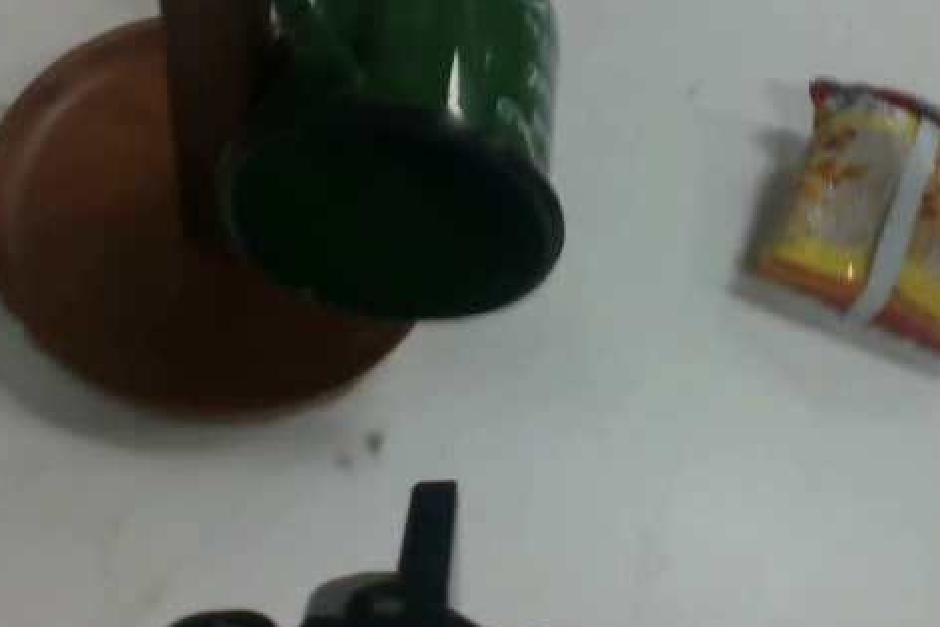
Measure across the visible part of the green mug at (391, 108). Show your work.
Physical size ≈ 7.1 cm
Edges: (274, 84), (549, 141)
Apparent size = √((549 − 274)² + (141 − 84)²) = 281 px
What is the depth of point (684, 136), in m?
0.468
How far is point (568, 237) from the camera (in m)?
0.440
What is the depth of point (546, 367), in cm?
41.7
